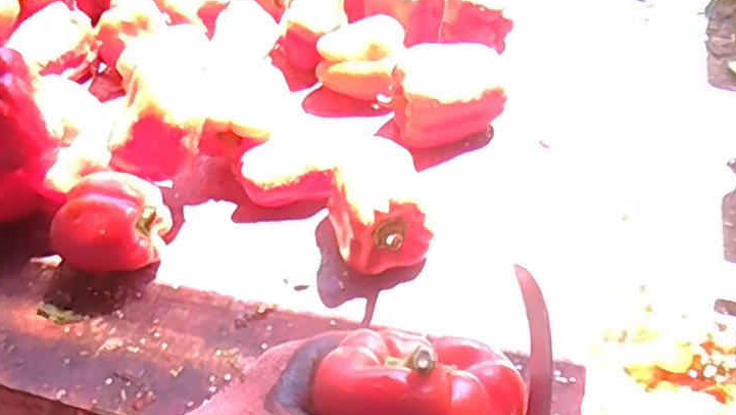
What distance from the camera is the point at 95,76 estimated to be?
85.5 cm

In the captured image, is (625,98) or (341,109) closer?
(341,109)

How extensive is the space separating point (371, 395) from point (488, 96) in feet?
1.576

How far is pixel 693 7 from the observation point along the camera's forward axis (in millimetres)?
1536

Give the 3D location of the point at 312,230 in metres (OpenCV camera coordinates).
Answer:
(-0.056, 0.024, 0.631)

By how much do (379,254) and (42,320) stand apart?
12.78 inches

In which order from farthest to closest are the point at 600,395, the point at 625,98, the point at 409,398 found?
the point at 625,98 → the point at 600,395 → the point at 409,398

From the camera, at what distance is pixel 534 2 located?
1.469 meters

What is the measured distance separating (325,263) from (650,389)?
0.407 meters

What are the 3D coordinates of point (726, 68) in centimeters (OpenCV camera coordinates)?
(75.4, -29.0, 135.7)

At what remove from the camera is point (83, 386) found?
0.524 m

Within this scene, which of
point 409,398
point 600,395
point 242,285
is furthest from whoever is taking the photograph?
point 600,395

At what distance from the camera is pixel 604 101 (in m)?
1.271

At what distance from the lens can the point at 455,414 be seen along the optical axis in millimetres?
246

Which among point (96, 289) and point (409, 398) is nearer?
point (409, 398)

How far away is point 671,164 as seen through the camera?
46.44 inches

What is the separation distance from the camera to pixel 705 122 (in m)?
1.265

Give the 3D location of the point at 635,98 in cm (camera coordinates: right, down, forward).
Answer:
(54.4, -22.0, 130.4)

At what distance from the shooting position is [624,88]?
1321mm

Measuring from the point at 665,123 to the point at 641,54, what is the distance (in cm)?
21.6

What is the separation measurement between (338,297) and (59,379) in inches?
10.09

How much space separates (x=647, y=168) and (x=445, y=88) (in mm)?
657

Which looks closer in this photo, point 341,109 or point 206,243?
point 206,243
